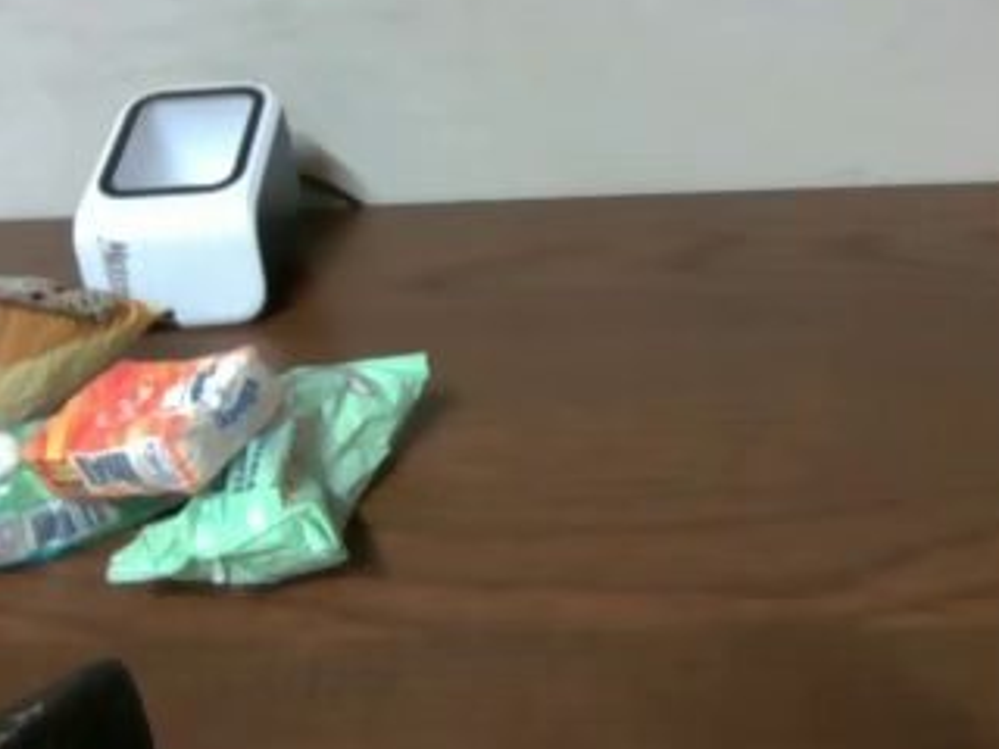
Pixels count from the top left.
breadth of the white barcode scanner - 10.3 centimetres.
